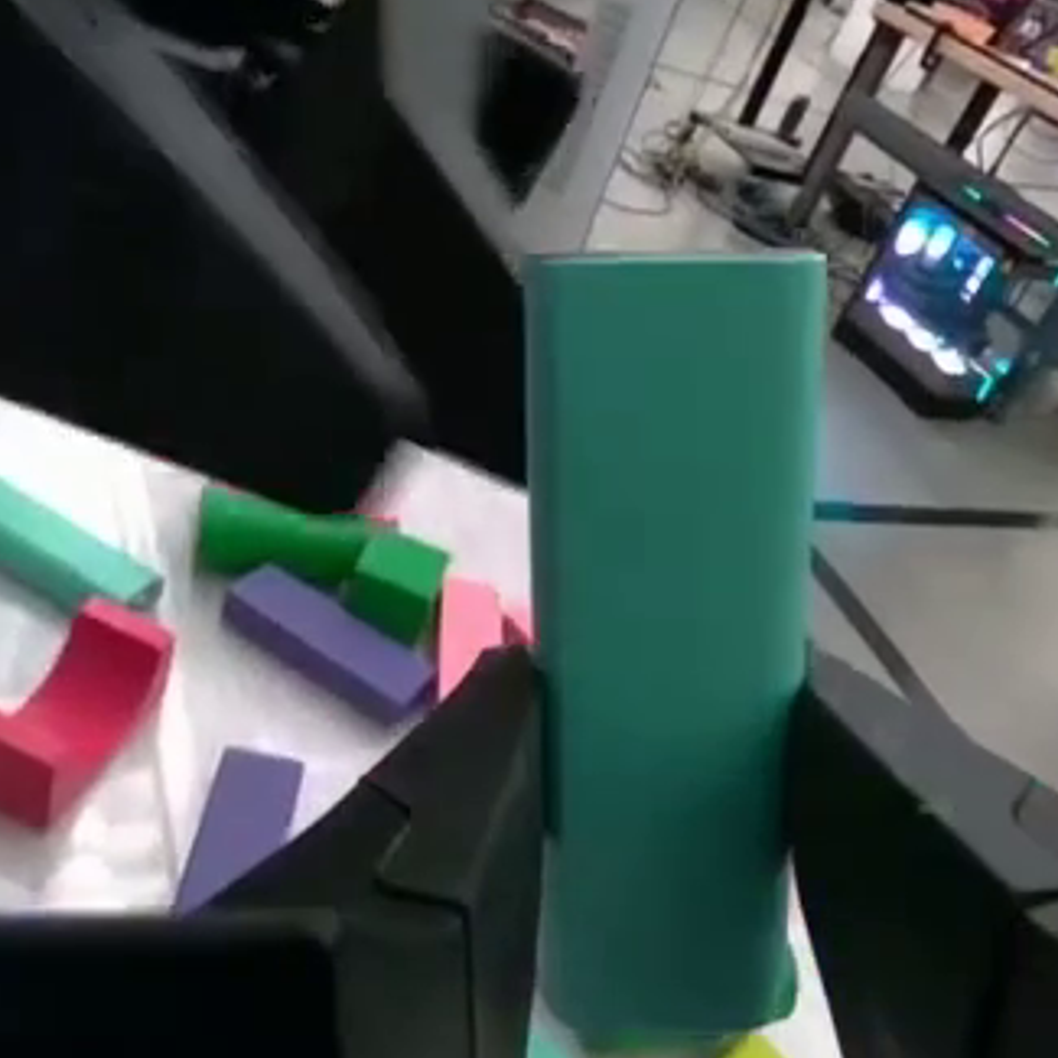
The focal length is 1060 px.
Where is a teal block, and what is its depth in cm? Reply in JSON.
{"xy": [675, 343], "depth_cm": 8.7}
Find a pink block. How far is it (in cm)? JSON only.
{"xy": [470, 613], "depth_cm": 40.0}
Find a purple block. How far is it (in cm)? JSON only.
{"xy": [284, 613], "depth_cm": 37.0}
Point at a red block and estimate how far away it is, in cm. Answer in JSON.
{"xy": [30, 753], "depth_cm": 27.8}
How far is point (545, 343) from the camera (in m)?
0.088
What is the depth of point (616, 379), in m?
0.088
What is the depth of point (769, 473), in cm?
9.0
